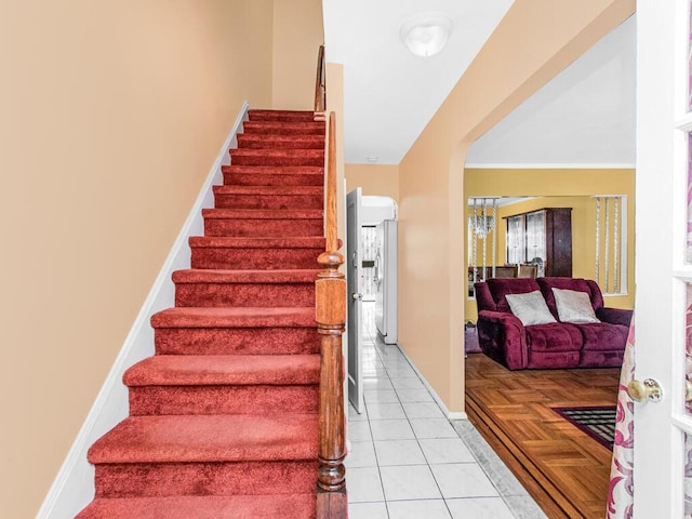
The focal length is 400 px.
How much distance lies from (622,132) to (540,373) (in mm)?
2771

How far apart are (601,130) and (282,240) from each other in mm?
3749

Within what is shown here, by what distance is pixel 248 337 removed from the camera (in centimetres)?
203

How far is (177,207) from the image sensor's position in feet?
8.11

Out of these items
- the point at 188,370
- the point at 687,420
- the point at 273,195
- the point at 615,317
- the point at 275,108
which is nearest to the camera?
the point at 687,420

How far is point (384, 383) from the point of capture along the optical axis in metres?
4.24

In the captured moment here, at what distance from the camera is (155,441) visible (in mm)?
1510

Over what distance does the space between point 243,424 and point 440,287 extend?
238 cm

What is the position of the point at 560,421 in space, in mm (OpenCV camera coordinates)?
(1702, 1282, 3164)

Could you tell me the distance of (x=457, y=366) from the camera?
3.29 meters

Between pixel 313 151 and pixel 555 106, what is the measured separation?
2221 mm

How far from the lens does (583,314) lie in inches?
193

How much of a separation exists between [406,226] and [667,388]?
4529 millimetres

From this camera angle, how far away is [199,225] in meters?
2.79

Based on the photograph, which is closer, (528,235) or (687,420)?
(687,420)

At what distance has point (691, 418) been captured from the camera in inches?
31.7

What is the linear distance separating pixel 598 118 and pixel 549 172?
203cm

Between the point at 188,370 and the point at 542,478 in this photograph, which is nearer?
the point at 188,370

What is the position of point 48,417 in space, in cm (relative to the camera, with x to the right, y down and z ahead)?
(-97, 52, 130)

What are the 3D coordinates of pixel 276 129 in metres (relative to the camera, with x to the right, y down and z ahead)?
(-0.72, -1.35, 4.12)

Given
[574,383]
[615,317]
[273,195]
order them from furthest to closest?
[615,317]
[574,383]
[273,195]

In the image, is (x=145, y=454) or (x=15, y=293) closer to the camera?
(x=15, y=293)

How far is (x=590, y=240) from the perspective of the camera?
615cm
